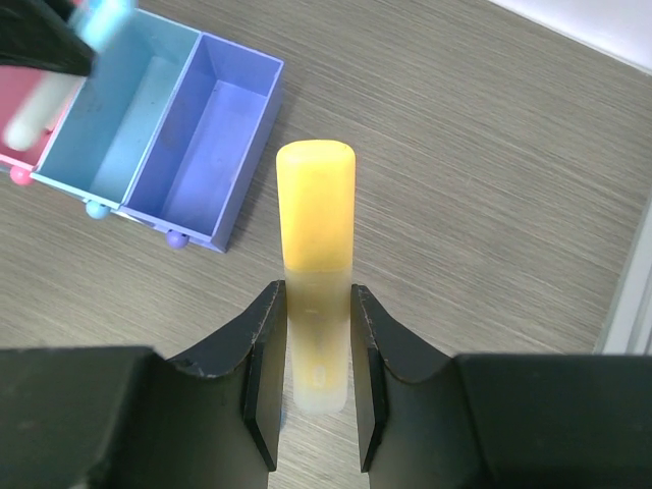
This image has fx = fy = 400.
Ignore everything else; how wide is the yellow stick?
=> Somewhere near 21 millimetres.
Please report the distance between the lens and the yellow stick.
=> Estimated at 120 millimetres.
